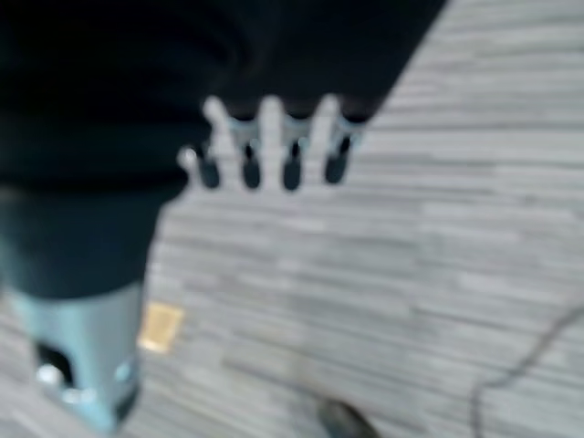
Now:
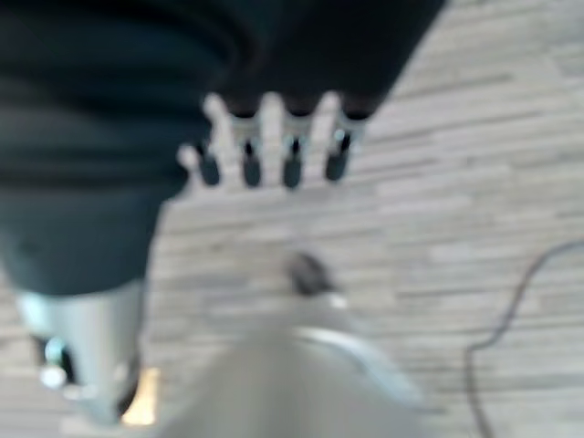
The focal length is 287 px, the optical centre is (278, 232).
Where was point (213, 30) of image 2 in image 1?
on the gripper
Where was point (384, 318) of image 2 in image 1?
[394, 327]
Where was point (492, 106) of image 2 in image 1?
[565, 151]
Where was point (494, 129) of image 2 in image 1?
[562, 174]
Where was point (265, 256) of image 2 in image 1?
[299, 244]
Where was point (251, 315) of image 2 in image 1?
[272, 291]
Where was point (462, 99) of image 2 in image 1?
[534, 140]
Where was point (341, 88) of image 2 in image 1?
on the gripper
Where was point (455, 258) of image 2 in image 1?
[485, 290]
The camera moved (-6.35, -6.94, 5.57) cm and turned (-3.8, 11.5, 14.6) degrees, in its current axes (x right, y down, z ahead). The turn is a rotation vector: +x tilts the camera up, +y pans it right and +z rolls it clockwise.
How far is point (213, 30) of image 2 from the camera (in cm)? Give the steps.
In image 1: it moves with the camera, so can't triangulate
Depth by eye ≈ 6.0 cm
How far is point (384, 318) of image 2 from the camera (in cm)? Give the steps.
In image 1: (394, 327)
Lens distortion: small
Without the rotation = (394, 327) rotated by (3.8, -11.5, -14.6) degrees = (346, 279)
Shift in y = 279 - 318 = -39 px
Pixels from centre = 279 - 232 = 47 px
Depth = (focal length * move down - pixels from centre * move ahead) / shift = (287 * (-6.94) - 47 * 5.57) / (-39) = (-1991.78 - 261.79) / (-39) = -2253.57 / (-39) = 57.8 cm
